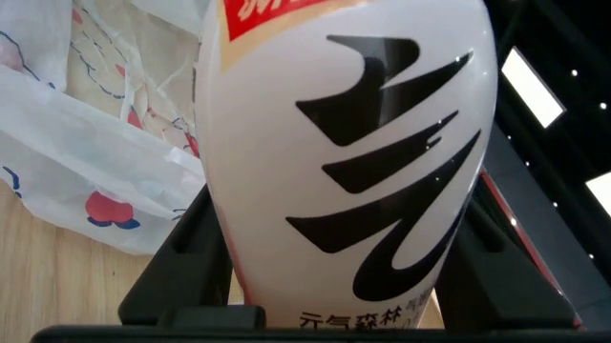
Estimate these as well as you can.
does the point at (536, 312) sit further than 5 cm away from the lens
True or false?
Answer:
True.
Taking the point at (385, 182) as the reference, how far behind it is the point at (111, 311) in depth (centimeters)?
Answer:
About 9.8 cm.
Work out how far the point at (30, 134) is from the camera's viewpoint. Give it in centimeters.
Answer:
About 13.2 cm.
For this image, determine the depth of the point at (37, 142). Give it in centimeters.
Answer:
About 13.4 cm.
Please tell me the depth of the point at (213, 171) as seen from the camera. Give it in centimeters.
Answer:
About 6.8 cm.
